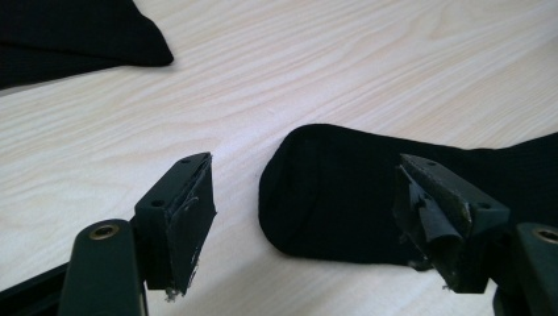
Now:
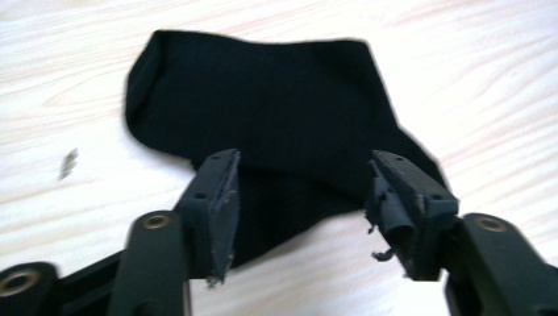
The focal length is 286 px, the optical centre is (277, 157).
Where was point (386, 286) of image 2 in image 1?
[109, 132]
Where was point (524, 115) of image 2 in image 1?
[236, 21]
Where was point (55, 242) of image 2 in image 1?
out of view
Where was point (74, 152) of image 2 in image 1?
out of view
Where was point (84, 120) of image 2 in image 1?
out of view
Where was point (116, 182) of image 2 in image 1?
out of view
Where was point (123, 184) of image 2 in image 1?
out of view
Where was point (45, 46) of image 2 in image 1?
out of view
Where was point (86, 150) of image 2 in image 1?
out of view
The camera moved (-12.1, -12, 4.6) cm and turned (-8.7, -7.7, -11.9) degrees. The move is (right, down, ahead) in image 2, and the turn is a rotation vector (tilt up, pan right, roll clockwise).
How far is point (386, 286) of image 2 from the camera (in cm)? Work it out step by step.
Same point in image 1: (109, 132)
Lens distortion: small
Corrected for the turn = (109, 132) rotated by (8.7, 7.7, 11.9) degrees = (165, 61)
Disparity in y = 61 - 286 = -225 px
Pixels from centre = 61 - 157 = -96 px
Depth = (focal length * move down - pixels from centre * move ahead) / disparity = (286 * (-12) - (-96) * 4.6) / (-225) = (-3432 - (-441.6)) / (-225) = -2990.4 / (-225) = 13.3 cm
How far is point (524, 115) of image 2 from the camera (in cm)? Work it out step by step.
Same point in image 1: (236, 21)
Lens distortion: small
Corrected for the turn = (236, 21) rotated by (8.7, 7.7, 11.9) degrees = (309, -38)
Disparity in x = 309 - 524 = -215 px
Pixels from centre = 309 - 277 = 32 px
Depth = (focal length * move right - pixels from centre * move ahead) / disparity = (286 * (-12.1) - 32 * 4.6) / (-215) = (-3460.6 - 147.2) / (-215) = -3607.8 / (-215) = 16.8 cm
